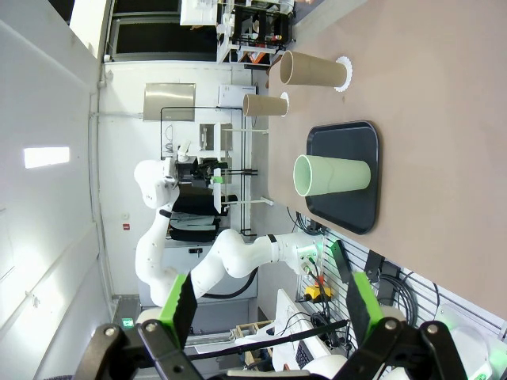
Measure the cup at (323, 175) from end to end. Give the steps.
Physical span ≈ 17.5 cm
Edge pixels: (293, 175), (370, 175)
Apparent span = 370 - 293 = 77 px
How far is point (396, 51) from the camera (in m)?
0.476
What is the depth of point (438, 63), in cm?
38.2
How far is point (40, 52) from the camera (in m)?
2.003
